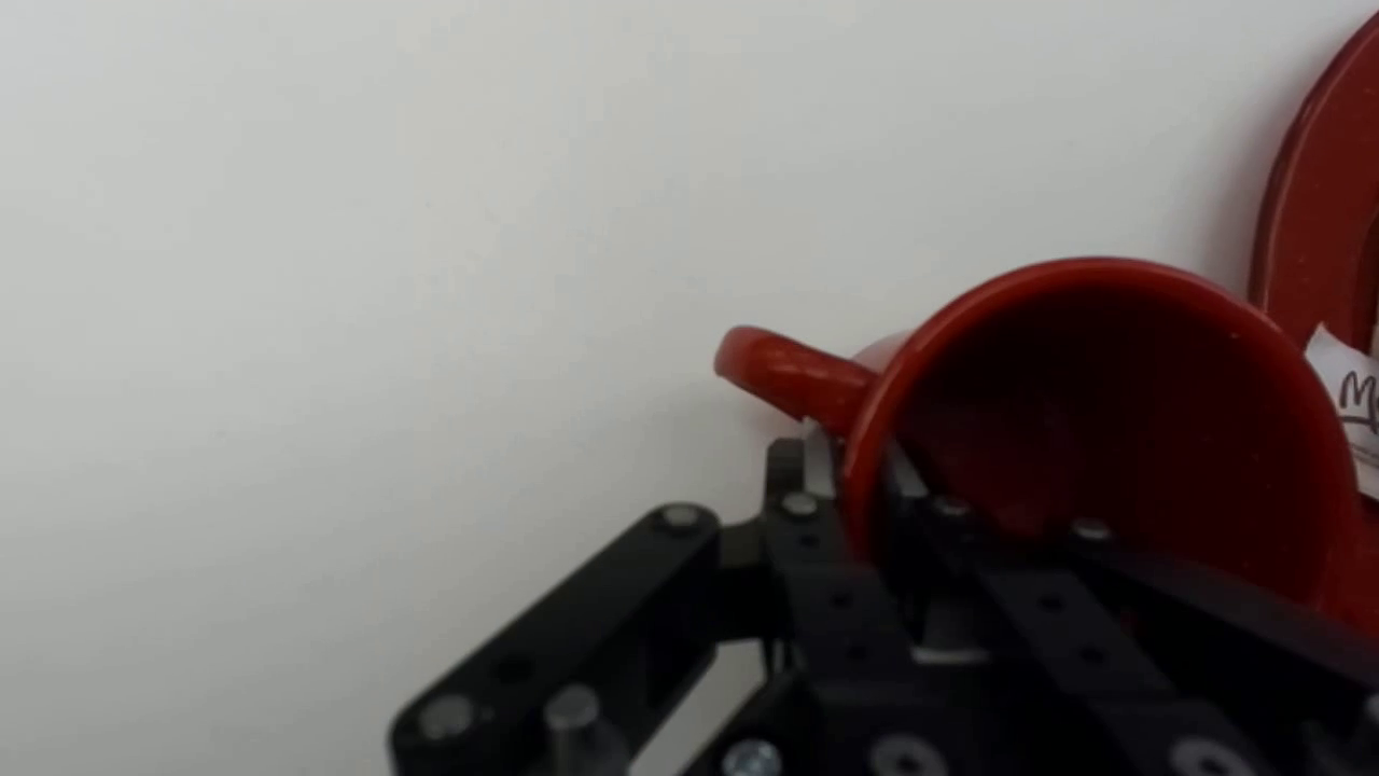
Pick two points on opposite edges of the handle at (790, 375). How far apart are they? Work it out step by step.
Physical size ≈ 1.5 cm
Endpoints: (776, 407), (804, 345)
Size in the image = √((804 - 776)² + (407 - 345)²) = 68 px
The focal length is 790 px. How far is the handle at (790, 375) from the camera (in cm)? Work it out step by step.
Distance from the camera = focal length × physical size / size in the image = 790 × 1.5 / 68 = 17.4 cm
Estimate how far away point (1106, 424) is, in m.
0.205
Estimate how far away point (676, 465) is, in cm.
21.9
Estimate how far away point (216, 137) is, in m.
0.224
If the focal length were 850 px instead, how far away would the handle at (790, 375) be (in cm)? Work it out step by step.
Distance from the camera = focal length × physical size / size in the image = 850 × 1.5 / 68 = 18.8 cm
